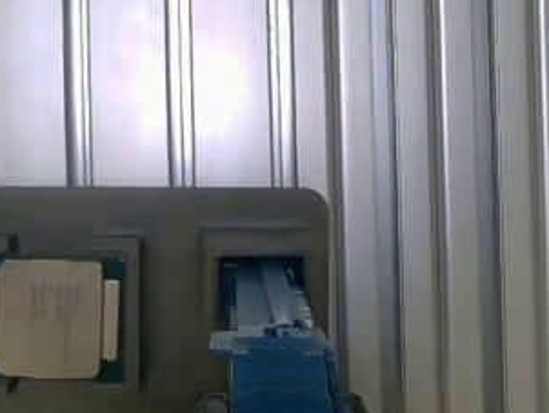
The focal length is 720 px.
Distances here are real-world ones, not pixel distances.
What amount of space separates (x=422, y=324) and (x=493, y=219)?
49 millimetres

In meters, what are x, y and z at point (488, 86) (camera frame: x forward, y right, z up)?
(0.282, 0.083, 0.047)

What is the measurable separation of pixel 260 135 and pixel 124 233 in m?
0.06

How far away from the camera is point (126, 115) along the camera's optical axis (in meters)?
0.27

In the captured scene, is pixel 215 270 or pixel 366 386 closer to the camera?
pixel 215 270

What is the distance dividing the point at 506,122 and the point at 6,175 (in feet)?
0.63

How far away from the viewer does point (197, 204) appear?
26.7 cm

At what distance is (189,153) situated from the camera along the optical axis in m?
0.27

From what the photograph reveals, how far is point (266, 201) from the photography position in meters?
0.27

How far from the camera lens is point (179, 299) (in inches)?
10.61

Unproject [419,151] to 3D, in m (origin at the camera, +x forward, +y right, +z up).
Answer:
(0.279, 0.055, 0.021)

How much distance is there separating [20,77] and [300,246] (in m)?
0.12

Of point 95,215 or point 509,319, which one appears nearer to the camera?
point 95,215

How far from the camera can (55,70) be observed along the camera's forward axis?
0.863 ft

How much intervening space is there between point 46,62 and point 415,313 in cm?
17.0

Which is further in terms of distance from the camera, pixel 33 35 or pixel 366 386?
pixel 366 386

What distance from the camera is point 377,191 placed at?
0.28 m

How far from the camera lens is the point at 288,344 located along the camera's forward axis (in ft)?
0.42

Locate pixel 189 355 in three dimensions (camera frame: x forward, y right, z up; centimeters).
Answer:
(27.1, -3.2, -5.5)

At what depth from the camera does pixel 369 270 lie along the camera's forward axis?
280 millimetres

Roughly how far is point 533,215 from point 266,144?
0.11 m
